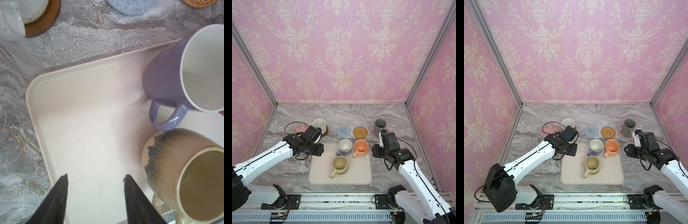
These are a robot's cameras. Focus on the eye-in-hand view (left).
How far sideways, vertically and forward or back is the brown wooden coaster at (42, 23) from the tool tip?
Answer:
left by 7.3 cm, up by 11.0 cm and forward by 15.0 cm
